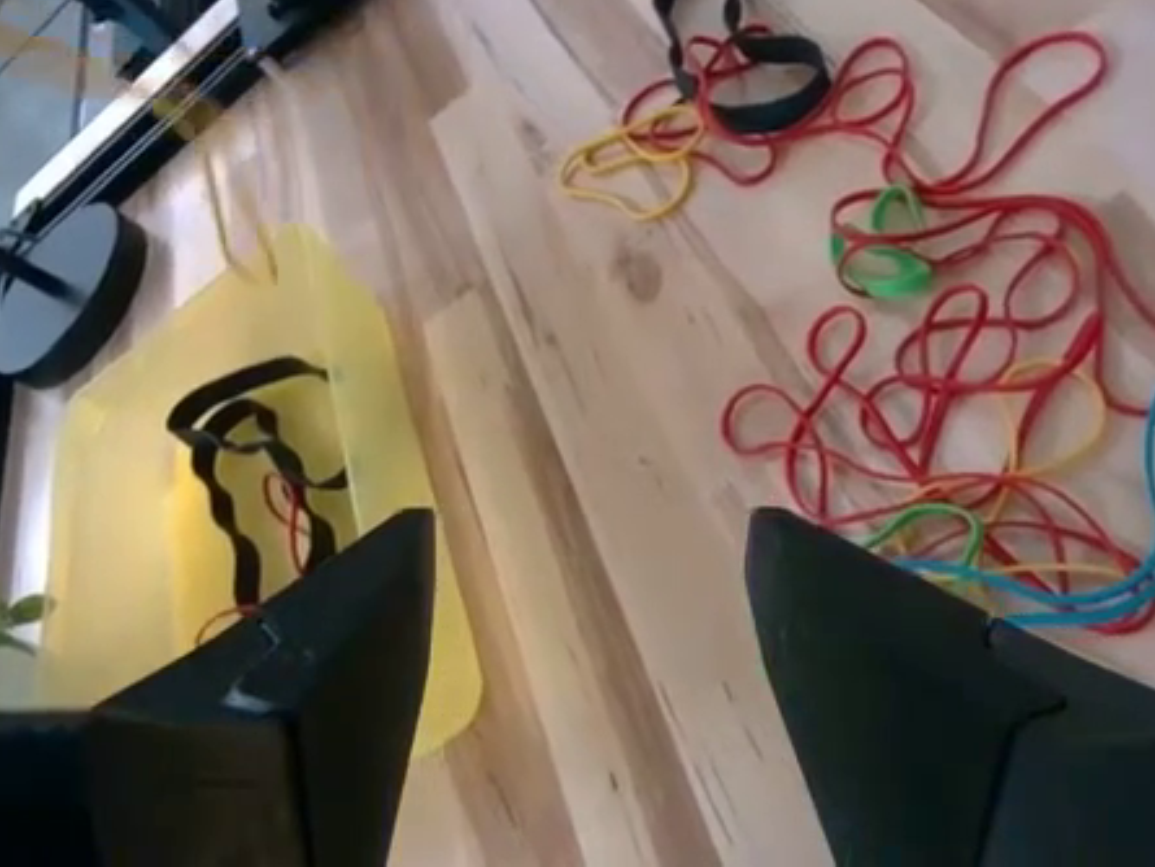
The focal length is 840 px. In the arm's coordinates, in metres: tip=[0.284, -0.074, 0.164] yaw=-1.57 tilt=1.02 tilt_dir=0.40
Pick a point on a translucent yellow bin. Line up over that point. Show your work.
Translucent yellow bin: pixel (144, 554)
Where the gripper would land: (909, 751)
Gap right in the image ≈ -0.353 m
Gap up in the image ≈ 0.128 m
Image right, in the arm's axes = (cos(yaw), sin(yaw)) = (cos(-1.57), sin(-1.57)) = (0.001, -1.000)
Image up, in the arm's axes = (-sin(yaw), cos(yaw)) = (1.000, 0.001)
Move = gap right · image right + gap up · image up = -0.353 · (0.001, -1.000) + 0.128 · (1.000, 0.001) = (0.128, 0.353) m
Goal = tip + move = (0.284, -0.074) + (0.128, 0.353) = (0.412, 0.279) m
Length of the move = √(0.128² + 0.353²) = 0.375 m
Lined up to begin with (within 0.02 m)? 0.375 ≥ 0.02, so no
